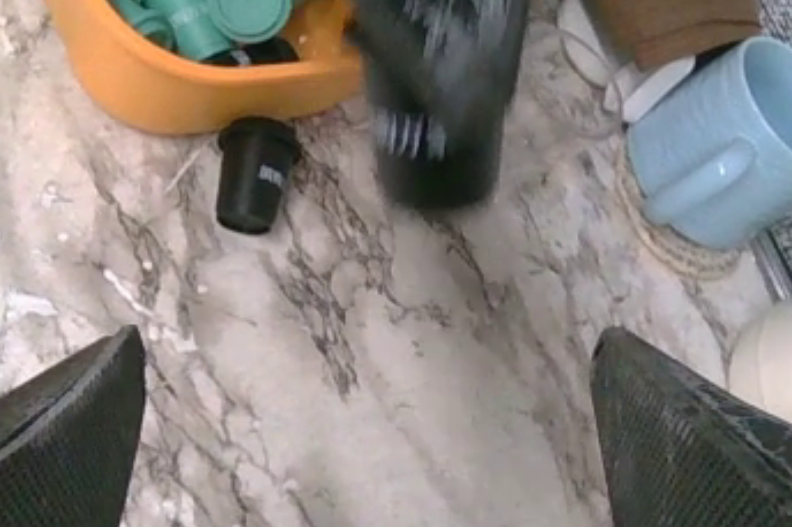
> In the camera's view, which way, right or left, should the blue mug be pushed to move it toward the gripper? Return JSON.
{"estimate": "left"}
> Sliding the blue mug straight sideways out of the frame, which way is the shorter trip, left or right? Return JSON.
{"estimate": "right"}
